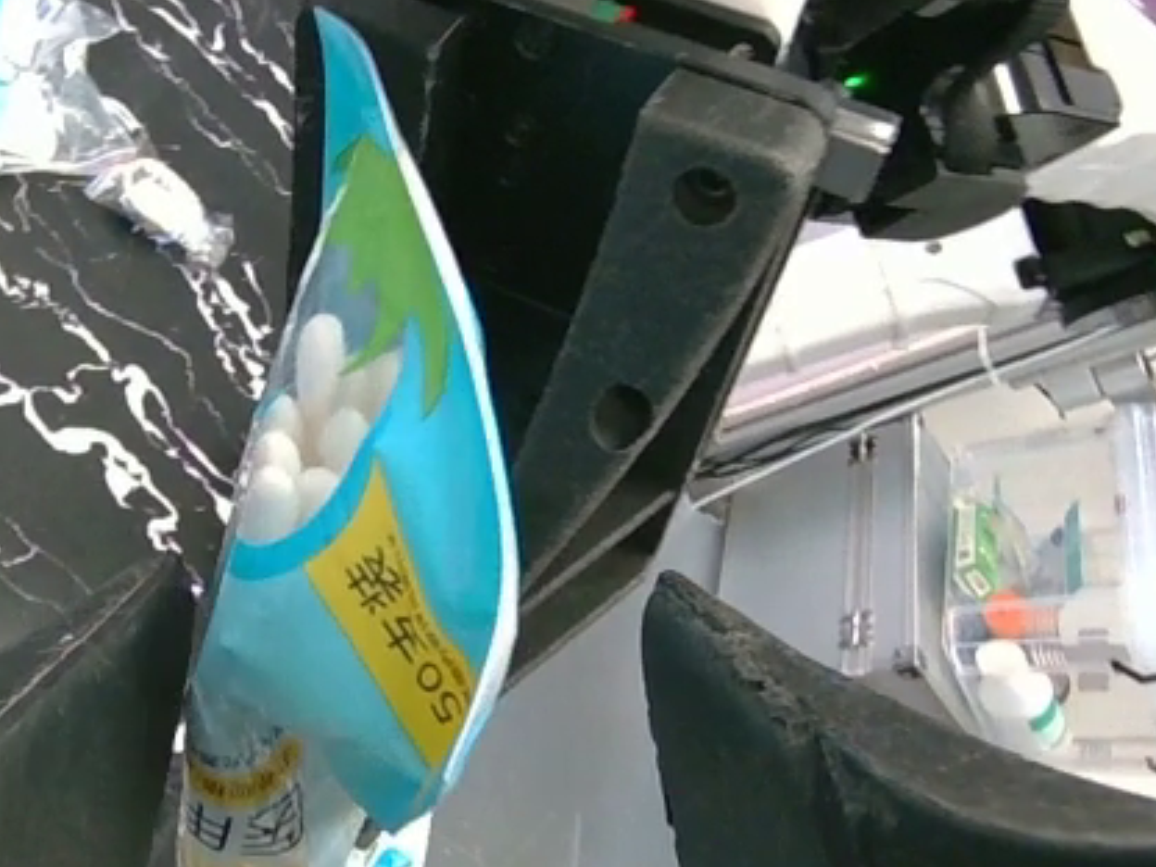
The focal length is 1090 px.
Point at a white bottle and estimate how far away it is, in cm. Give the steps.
Position in the image: (1018, 696)
Edge pixels: (985, 710), (1051, 687)
Size in the image = √((1051 − 985)² + (710 − 687)²) = 70 px
Physical size ≈ 4.6 cm
Distance = focal length × physical size / size in the image = 1090 × 4.6 / 70 = 71.6 cm
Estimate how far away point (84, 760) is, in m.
0.105
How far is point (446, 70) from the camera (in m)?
0.143
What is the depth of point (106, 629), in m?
0.115
